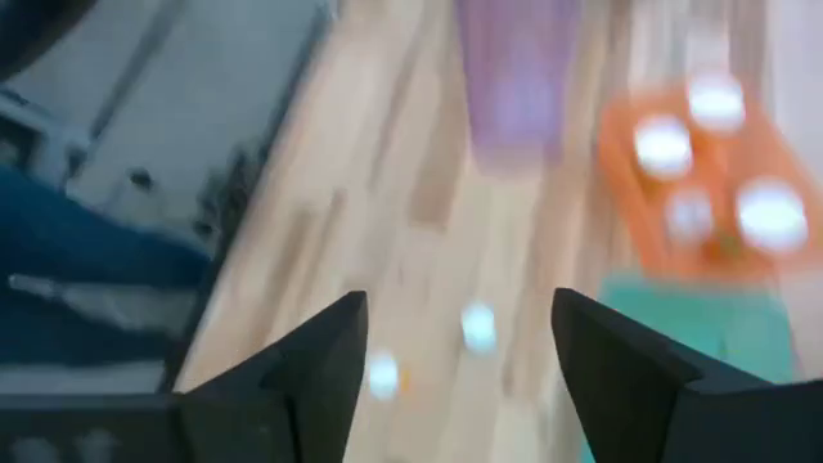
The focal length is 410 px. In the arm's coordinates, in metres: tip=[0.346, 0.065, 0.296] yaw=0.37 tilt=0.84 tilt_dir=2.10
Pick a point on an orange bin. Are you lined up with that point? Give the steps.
Orange bin: at (720, 167)
Spot straight below the gripper: (483, 401)
Error right in the image ≈ 0.249 m
Error up in the image ≈ 0.211 m
Image right, in the arm's axes = (cos(yaw), sin(yaw)) = (cos(0.37), sin(0.37)) = (0.932, 0.362)
Image up, in the arm's axes = (-sin(yaw), cos(yaw)) = (-0.362, 0.932)
Move = error right · image right + error up · image up = 0.249 · (0.932, 0.362) + 0.211 · (-0.362, 0.932) = (0.156, 0.287) m
New position = tip + move = (0.346, 0.065) + (0.156, 0.287) = (0.502, 0.352) m
Distance to move = √(0.156² + 0.287²) = 0.327 m
Lined up (within 0.02 m)? 0.327 ≥ 0.02, so no
